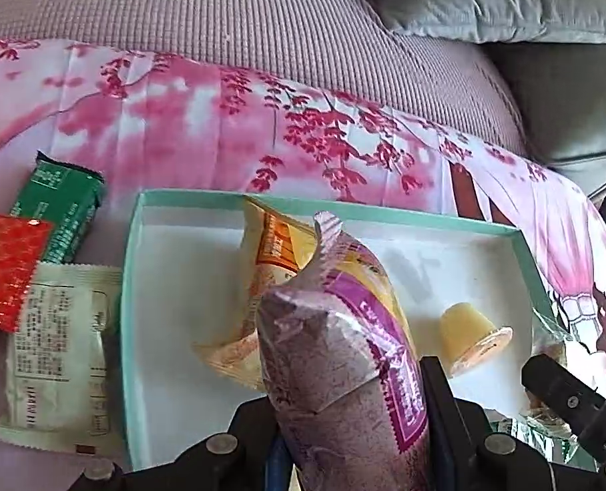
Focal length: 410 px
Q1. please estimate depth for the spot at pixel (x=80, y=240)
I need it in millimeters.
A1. The camera is 197 mm from the spot at pixel (x=80, y=240).

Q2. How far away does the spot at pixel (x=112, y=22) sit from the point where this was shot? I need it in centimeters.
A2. 30.5 cm or so.

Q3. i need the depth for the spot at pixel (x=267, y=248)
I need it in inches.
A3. 7.7 in, roughly.

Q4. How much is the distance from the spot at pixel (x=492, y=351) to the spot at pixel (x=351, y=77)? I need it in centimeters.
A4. I get 28.3 cm.

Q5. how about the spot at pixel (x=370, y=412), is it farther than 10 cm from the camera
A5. no

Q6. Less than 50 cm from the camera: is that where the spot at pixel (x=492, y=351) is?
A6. yes

